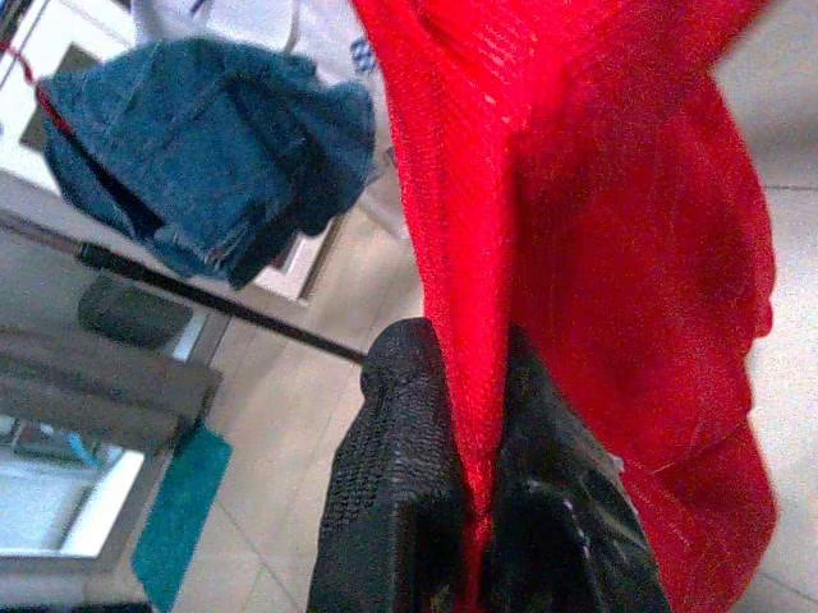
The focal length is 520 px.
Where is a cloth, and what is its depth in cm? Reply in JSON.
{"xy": [211, 150], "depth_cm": 59.5}
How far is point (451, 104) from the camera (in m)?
0.063
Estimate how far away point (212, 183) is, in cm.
60.8
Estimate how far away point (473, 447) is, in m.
0.062
